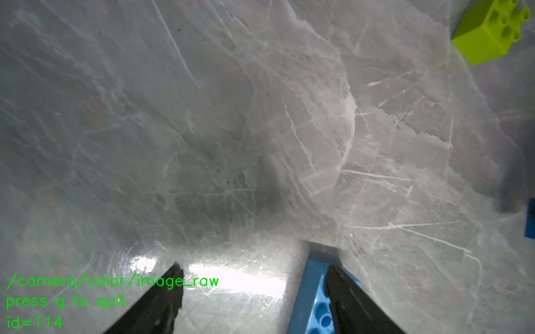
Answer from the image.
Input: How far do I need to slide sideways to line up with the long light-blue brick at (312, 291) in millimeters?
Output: 35 millimetres to the right
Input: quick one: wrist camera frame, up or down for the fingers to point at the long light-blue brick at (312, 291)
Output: Down
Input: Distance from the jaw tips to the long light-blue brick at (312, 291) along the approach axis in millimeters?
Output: 12 millimetres
